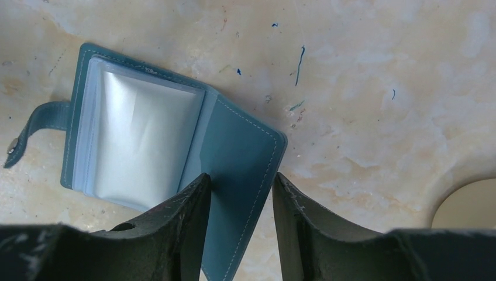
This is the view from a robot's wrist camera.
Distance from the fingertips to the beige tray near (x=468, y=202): 0.159m.
